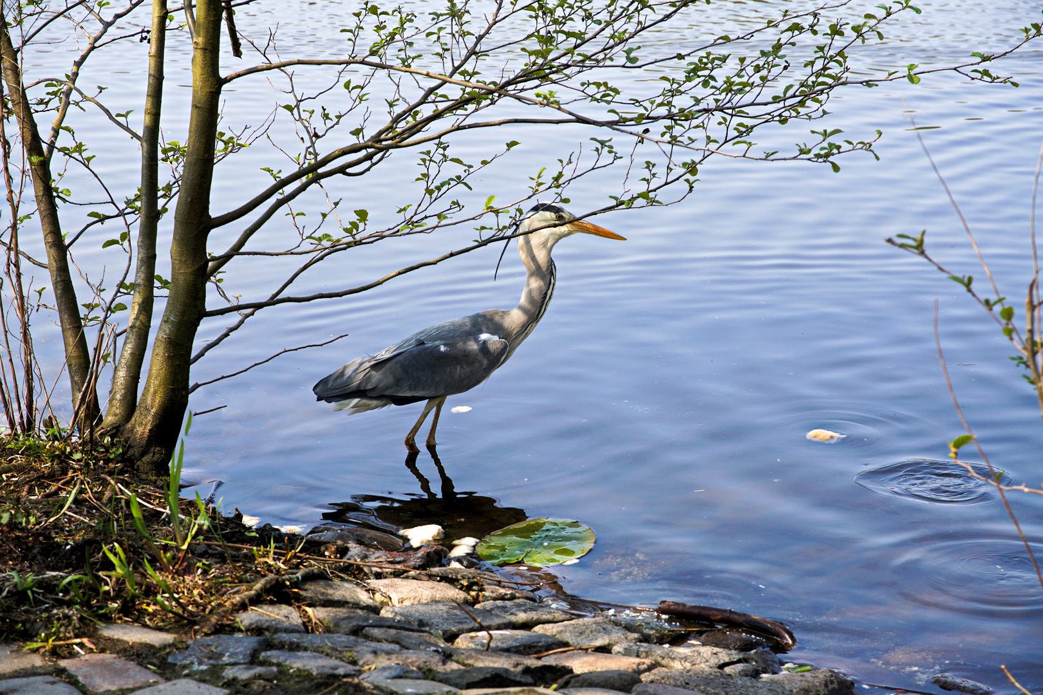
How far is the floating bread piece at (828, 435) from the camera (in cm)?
1133.6
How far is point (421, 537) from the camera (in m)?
9.586
